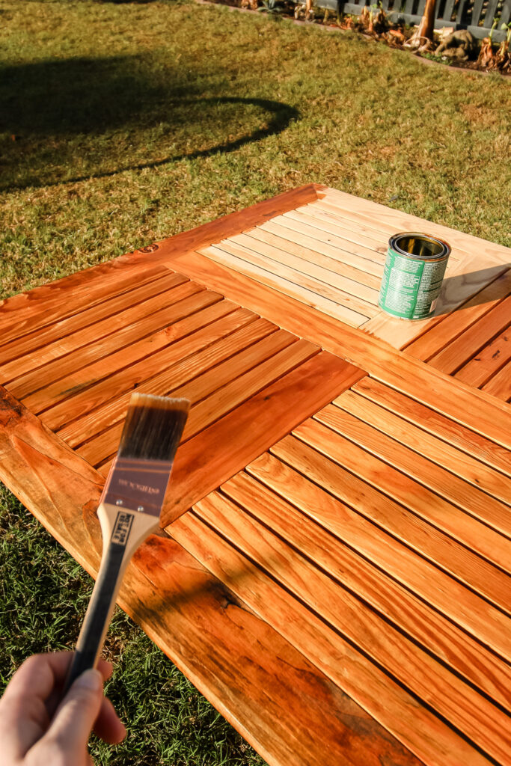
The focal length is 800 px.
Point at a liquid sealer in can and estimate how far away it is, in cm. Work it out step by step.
Position in the image: (413, 275)
Edges: (402, 318), (423, 234)
Size in the image = sqrt((423 - 402)^2 + (318 - 234)^2) = 87 px
Physical size: about 11.5 cm
Depth = focal length * physical size / size in the image = 800 * 11.5 / 87 = 105.7 cm
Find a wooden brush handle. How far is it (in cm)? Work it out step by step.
Position in the image: (108, 580)
Edges: (65, 692), (129, 511)
Size in the image = sqrt((129 - 65)^2 + (692 - 511)^2) = 192 px
Physical size: about 14.1 cm
Depth = focal length * physical size / size in the image = 800 * 14.1 / 192 = 58.8 cm
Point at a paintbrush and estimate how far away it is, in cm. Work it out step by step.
Position in the image: (129, 509)
Edges: (65, 690), (164, 398)
Size in the image = sqrt((164 - 65)^2 + (690 - 398)^2) = 308 px
Physical size: about 24.9 cm
Depth = focal length * physical size / size in the image = 800 * 24.9 / 308 = 64.7 cm
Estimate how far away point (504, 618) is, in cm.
72.9
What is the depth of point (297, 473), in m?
0.854
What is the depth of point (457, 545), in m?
0.784
